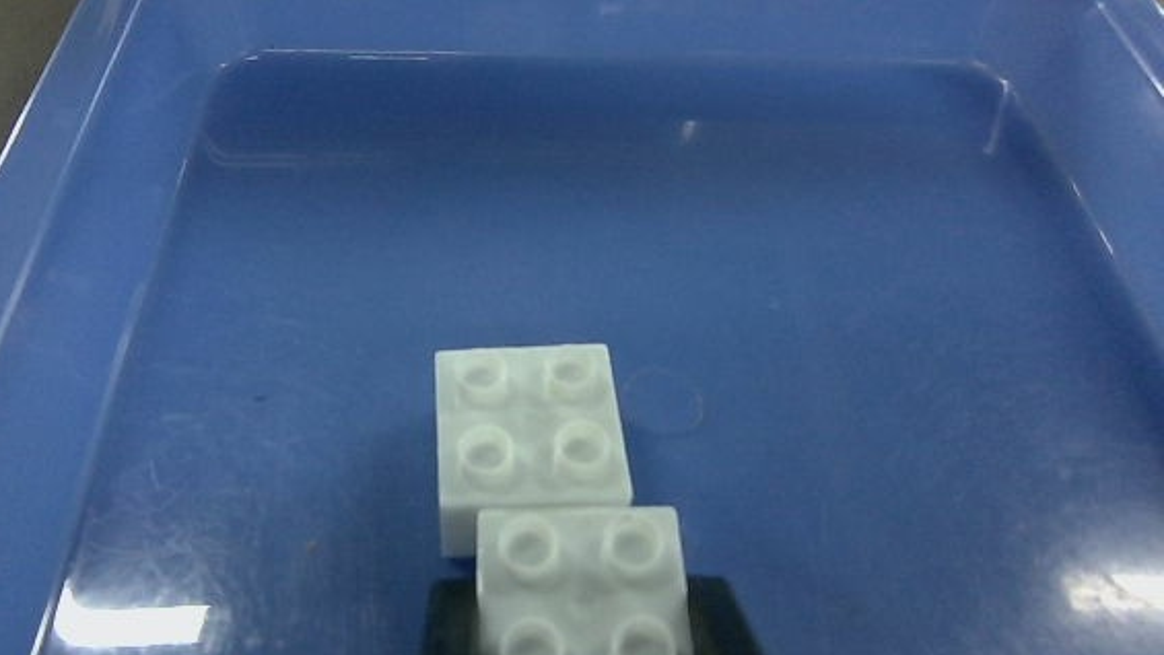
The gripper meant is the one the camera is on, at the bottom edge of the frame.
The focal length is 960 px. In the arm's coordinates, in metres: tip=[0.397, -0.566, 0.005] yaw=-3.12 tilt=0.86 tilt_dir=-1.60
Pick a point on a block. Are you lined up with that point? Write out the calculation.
Block: pixel (584, 639)
Going straight down, the gripper lands at: (579, 639)
Error right in the image: about -0.001 m
Error up in the image: about -0.009 m
Image right, in the arm's axes = (cos(yaw), sin(yaw)) = (cos(-3.12), sin(-3.12)) = (-1.000, -0.022)
Image up, in the arm's axes = (-sin(yaw), cos(yaw)) = (0.022, -1.000)
Move = error right * image right + error up * image up = -0.001 * (-1.000, -0.022) + (-0.009) * (0.022, -1.000) = (0.001, 0.009) m
New position = tip + move = (0.397, -0.566) + (0.001, 0.009) = (0.398, -0.557) m
Length of the move = sqrt(0.001^2 + 0.009^2) = 0.009 m
Lined up (within 0.02 m)? 0.009 < 0.02, so yes
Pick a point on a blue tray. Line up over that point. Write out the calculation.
Blue tray: pixel (837, 171)
Going straight down, the gripper lands at: (579, 639)
Error right in the image: about 0.072 m
Error up in the image: about 0.116 m
Image right, in the arm's axes = (cos(yaw), sin(yaw)) = (cos(-3.12), sin(-3.12)) = (-1.000, -0.022)
Image up, in the arm's axes = (-sin(yaw), cos(yaw)) = (0.022, -1.000)
Move = error right * image right + error up * image up = 0.072 * (-1.000, -0.022) + 0.116 * (0.022, -1.000) = (-0.069, -0.118) m
New position = tip + move = (0.397, -0.566) + (-0.069, -0.118) = (0.328, -0.684) m
Length of the move = sqrt((-0.069)^2 + (-0.118)^2) = 0.137 m
Already lined up (within 0.02 m)? 0.137 >= 0.02, so no
